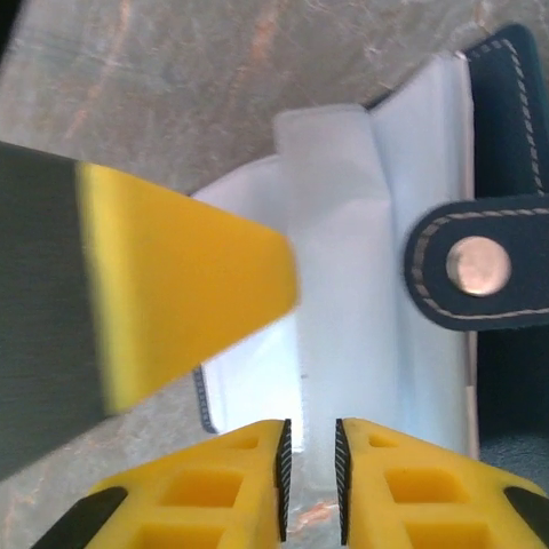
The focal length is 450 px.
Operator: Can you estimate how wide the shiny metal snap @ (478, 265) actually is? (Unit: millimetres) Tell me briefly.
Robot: Around 12mm across.
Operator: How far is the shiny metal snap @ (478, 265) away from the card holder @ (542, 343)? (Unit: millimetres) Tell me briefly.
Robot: It's about 28mm.
